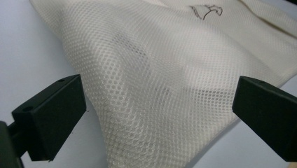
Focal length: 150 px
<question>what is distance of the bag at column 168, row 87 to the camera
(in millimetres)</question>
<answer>167</answer>
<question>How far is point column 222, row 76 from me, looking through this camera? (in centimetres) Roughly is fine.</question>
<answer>19</answer>
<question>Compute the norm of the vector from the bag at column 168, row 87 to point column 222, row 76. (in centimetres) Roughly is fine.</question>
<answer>7</answer>
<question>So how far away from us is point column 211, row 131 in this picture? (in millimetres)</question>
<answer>153</answer>
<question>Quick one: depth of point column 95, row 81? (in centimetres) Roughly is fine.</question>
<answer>14</answer>
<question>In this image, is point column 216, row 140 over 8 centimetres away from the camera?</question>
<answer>yes</answer>
